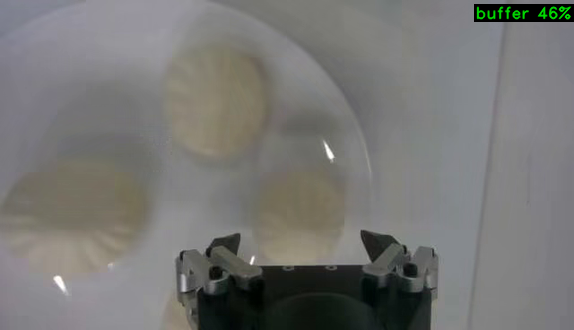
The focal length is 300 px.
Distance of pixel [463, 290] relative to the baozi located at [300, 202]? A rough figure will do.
227 mm
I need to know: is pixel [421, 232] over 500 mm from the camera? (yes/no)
no
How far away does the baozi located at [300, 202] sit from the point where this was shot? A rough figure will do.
262 mm
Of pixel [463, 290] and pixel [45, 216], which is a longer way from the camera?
pixel [463, 290]
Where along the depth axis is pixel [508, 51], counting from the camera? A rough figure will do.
335 mm
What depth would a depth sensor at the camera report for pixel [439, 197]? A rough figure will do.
316 mm
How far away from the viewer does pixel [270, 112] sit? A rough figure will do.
248 mm
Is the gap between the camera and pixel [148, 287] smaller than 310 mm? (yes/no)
yes
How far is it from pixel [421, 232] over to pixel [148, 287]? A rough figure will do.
263 mm
